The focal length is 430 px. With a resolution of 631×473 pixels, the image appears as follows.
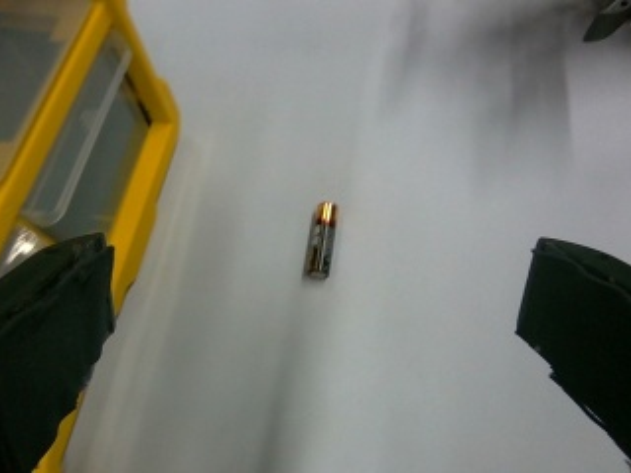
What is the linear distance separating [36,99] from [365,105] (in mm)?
227

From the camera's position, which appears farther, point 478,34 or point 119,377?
point 478,34

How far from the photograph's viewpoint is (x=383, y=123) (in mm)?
326

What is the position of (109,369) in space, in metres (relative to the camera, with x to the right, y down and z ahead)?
(-0.124, 0.080, 0.246)

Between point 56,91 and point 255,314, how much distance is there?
0.16 m

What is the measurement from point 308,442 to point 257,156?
192 mm

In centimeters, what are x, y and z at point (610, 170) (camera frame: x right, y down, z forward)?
(19.9, -4.5, 30.9)

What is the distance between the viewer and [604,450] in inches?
9.34

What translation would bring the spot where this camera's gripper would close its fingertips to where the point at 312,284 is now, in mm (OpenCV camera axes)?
(-1, 23, 158)

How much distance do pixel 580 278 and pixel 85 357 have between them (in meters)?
0.09

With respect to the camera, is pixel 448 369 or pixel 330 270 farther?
pixel 330 270

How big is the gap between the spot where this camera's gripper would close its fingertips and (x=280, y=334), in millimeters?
155

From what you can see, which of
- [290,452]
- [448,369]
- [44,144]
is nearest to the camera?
[44,144]

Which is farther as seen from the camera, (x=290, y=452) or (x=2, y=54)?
(x=290, y=452)

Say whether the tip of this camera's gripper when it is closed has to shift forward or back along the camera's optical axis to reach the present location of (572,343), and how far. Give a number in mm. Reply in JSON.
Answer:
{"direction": "back", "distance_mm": 31}

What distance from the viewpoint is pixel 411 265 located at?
0.28 meters

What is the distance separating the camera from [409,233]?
288mm

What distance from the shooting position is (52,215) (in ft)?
0.60

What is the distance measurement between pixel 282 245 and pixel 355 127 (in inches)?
4.31

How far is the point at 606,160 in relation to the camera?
31.2cm

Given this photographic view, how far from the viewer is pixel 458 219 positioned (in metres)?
0.29

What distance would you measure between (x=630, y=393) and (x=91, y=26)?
0.24 m

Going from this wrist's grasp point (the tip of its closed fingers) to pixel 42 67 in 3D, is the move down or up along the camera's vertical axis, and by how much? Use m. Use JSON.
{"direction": "up", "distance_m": 0.083}

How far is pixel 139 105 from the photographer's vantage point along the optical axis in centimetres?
27.0

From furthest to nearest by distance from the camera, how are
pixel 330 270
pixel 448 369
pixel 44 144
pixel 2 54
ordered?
pixel 330 270
pixel 448 369
pixel 44 144
pixel 2 54

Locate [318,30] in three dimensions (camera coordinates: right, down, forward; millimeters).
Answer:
(2, -176, 367)

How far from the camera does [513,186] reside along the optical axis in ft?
1.00
